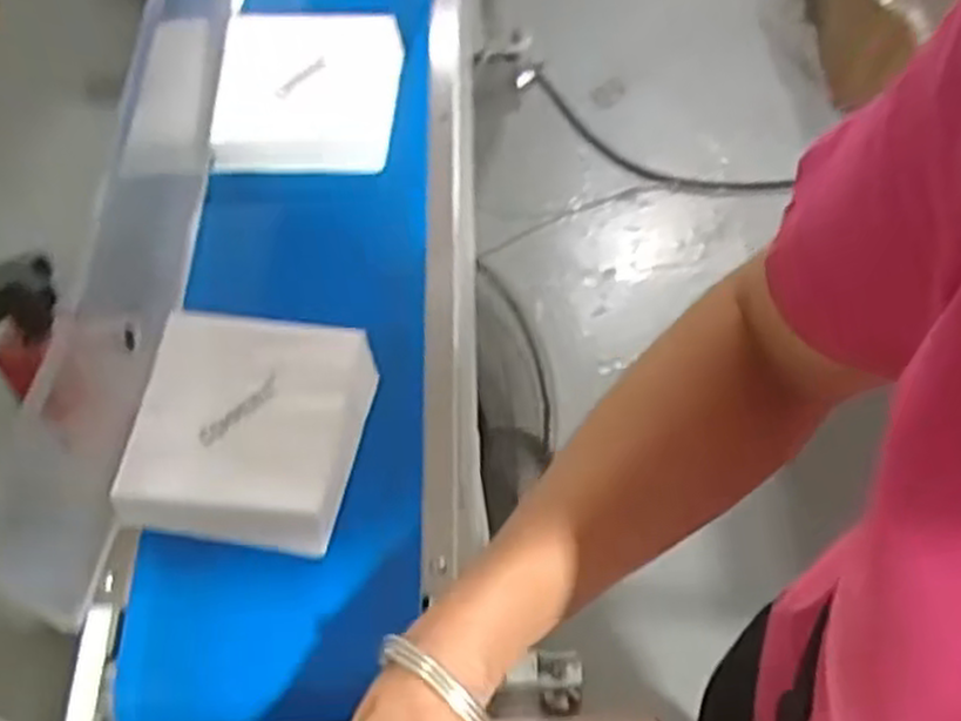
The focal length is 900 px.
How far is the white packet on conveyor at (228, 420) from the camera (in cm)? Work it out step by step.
Edges: (139, 410), (358, 449)
Actual span: about 12.5 cm
Span in pixels = sqrt((358 - 139)^2 + (449 - 410)^2) = 222 px
Distance = focal length * actual span / span in pixels = 900 * 12.5 / 222 = 50.7 cm
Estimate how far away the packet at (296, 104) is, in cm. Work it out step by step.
Edges: (214, 97), (398, 96)
Actual span: about 12.8 cm
Span in pixels = sqrt((398 - 214)^2 + (97 - 96)^2) = 184 px
Distance = focal length * actual span / span in pixels = 900 * 12.8 / 184 = 62.6 cm
